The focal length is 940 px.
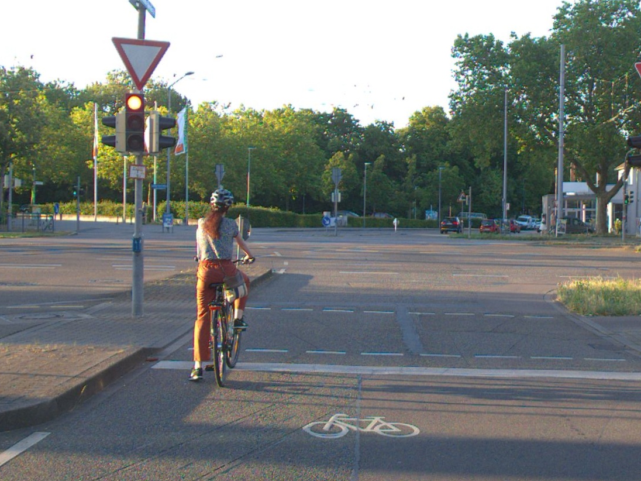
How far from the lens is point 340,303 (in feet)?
55.3

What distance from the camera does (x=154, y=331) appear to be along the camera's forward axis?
12.8 metres

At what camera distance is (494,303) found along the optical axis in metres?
17.7

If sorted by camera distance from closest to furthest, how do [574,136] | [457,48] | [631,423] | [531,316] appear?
[631,423]
[531,316]
[574,136]
[457,48]

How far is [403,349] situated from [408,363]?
1117 millimetres

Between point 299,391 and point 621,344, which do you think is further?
point 621,344

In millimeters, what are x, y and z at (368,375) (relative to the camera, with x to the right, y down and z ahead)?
(492, 1319, 9684)

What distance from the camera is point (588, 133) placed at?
209ft

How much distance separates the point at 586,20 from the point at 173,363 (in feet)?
187

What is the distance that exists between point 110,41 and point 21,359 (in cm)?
584

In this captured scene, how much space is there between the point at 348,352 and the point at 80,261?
1747 centimetres

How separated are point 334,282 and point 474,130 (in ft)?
165

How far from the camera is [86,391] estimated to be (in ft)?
27.1

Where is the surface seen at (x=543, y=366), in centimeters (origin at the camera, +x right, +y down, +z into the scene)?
(249, 135, 1041)

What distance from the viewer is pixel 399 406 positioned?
796cm

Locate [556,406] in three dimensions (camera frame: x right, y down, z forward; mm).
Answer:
(2053, 1381, 8108)

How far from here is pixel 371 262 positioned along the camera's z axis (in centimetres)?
2879

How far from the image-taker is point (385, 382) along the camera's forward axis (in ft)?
30.5

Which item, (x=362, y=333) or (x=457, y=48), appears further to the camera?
(x=457, y=48)

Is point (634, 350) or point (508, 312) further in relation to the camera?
point (508, 312)

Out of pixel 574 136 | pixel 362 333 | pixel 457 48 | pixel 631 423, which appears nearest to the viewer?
pixel 631 423

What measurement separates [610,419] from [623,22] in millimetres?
59973

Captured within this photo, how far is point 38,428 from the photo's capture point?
281 inches
